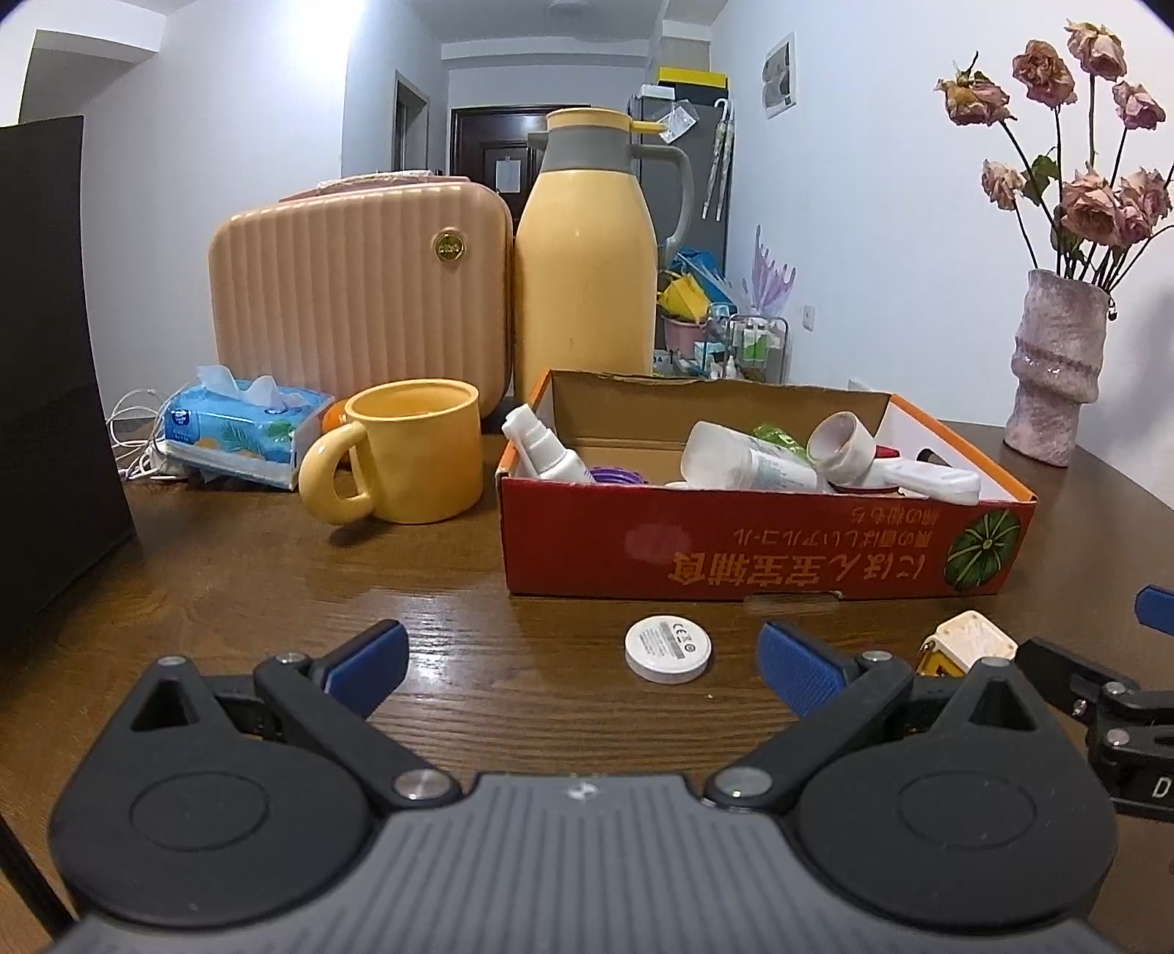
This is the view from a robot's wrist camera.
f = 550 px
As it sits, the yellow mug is 8 centimetres tall.
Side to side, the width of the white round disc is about 4 centimetres.
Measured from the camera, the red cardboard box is 27 centimetres away.
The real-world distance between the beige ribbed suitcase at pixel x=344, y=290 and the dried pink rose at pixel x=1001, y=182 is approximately 75 centimetres.
